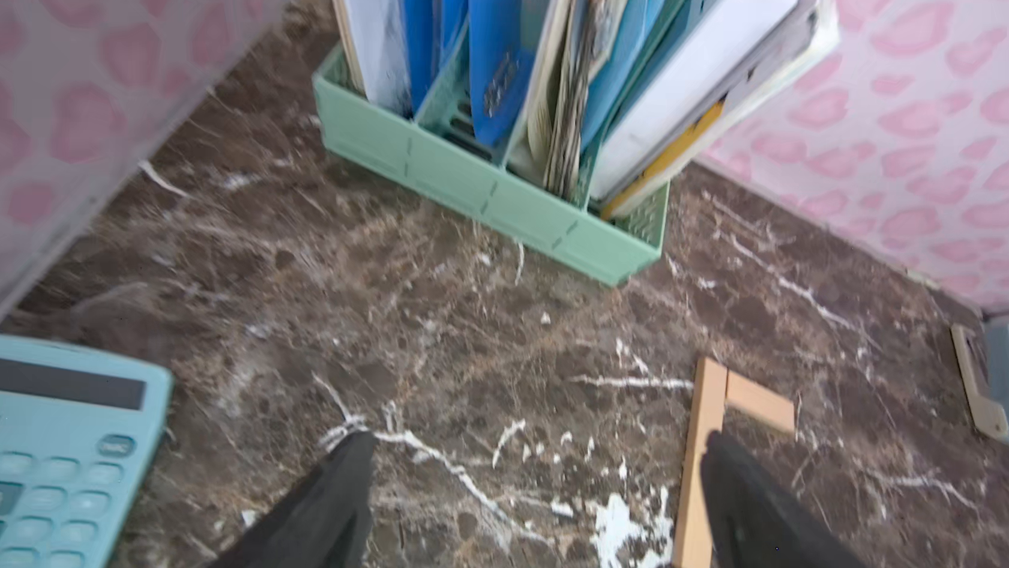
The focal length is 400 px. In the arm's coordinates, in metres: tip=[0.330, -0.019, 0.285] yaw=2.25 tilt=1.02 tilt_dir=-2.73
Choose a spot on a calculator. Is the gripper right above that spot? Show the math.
Calculator: at (68, 404)
Going straight down, the gripper lands at: (403, 460)
Error right in the picture ≈ -0.194 m
Error up in the picture ≈ 0.027 m
Picture right, in the arm's axes = (cos(yaw), sin(yaw)) = (cos(2.25), sin(2.25)) = (-0.628, 0.778)
Picture up, in the arm's axes = (-sin(yaw), cos(yaw)) = (-0.778, -0.628)
Move = error right × picture right + error up × picture up = -0.194 × (-0.628, 0.778) + 0.027 × (-0.778, -0.628) = (0.101, -0.168) m
Goal = tip + move = (0.330, -0.019) + (0.101, -0.168) = (0.431, -0.187) m
Distance to move = √(0.101² + (-0.168)²) = 0.196 m
Lined up (within 0.02 m)? 0.196 ≥ 0.02, so no
